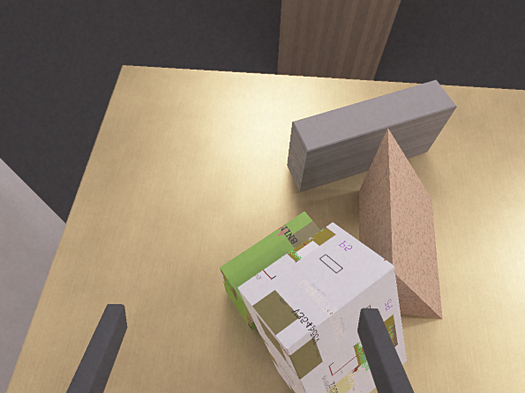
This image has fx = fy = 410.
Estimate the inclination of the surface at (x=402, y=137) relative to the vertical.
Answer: 0°
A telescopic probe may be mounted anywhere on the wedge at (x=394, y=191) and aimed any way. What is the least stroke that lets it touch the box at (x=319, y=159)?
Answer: 14mm
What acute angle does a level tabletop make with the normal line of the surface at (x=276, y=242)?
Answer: 90°
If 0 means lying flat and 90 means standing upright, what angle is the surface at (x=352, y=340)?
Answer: 61°
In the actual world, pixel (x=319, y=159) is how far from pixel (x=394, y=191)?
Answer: 64mm
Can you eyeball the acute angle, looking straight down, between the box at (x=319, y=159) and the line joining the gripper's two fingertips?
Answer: 19°
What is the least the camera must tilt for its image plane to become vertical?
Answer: 62°
